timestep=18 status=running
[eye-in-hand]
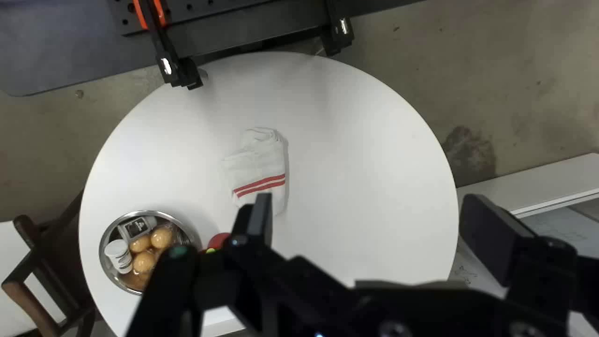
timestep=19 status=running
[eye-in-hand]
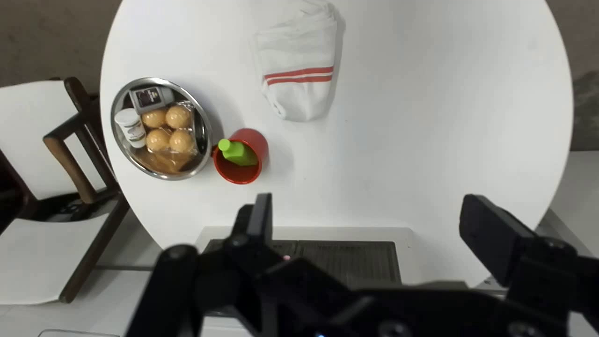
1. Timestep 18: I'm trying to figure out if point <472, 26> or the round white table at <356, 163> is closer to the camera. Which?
The round white table at <356, 163>
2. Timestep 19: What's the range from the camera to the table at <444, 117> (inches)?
Approximately 24.1 in
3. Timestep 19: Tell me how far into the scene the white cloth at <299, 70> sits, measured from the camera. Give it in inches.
Approximately 23.2 in
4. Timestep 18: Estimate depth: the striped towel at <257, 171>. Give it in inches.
Approximately 29.6 in
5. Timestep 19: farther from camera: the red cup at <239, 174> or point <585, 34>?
Point <585, 34>
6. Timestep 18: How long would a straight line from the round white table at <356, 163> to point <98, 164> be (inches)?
Approximately 22.4 in
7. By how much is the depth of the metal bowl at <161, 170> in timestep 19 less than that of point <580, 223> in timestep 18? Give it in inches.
22.9 in
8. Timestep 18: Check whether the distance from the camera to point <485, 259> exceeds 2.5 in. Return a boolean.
True
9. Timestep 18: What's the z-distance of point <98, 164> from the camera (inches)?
Approximately 29.3 in
